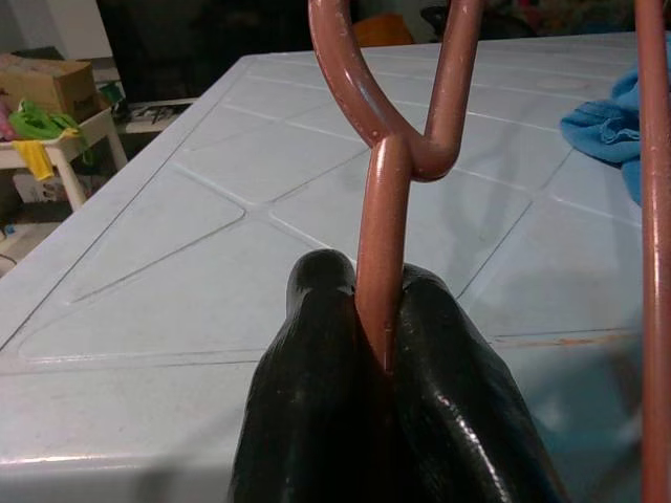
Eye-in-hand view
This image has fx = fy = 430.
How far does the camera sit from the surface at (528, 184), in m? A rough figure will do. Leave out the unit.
0.24
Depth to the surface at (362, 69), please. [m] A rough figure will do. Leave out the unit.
0.09
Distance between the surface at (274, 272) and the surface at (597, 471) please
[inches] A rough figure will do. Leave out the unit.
5
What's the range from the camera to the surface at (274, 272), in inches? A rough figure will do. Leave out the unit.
7
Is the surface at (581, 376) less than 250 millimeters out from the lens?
yes
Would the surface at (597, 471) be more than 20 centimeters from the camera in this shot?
no
